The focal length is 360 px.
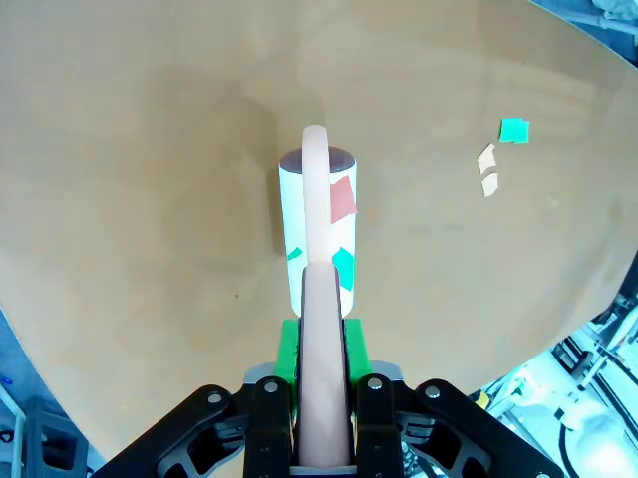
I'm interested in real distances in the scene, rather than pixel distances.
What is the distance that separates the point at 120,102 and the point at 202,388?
0.540 ft

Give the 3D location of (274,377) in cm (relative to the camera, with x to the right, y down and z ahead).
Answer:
(-1.3, 4.2, 10.7)

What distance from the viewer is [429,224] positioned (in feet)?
1.025

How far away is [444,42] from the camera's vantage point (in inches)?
8.96

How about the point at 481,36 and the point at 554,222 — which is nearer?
the point at 481,36

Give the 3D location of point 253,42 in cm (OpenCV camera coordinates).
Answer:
(-3.7, -11.8, 18.5)

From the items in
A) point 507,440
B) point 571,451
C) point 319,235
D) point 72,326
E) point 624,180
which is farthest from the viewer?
point 571,451

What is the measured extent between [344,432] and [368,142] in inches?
7.89

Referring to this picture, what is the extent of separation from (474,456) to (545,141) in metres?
0.357

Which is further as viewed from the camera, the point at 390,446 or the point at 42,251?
the point at 42,251

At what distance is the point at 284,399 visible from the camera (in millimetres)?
98

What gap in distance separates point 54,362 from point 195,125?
0.229 m

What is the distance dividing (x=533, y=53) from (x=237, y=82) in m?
0.270

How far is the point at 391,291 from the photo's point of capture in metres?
0.338

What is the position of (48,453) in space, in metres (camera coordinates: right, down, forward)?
(-1.316, 1.022, 1.181)

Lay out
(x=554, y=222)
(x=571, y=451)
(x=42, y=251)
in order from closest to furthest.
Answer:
(x=42, y=251), (x=554, y=222), (x=571, y=451)

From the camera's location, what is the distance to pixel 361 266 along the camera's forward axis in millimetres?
306

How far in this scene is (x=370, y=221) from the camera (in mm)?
285

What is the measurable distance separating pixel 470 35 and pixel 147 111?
23.9 centimetres

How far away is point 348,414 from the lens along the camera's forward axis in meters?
0.103

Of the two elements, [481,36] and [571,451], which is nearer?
[481,36]

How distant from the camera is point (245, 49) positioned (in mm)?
186

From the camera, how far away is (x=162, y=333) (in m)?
0.263
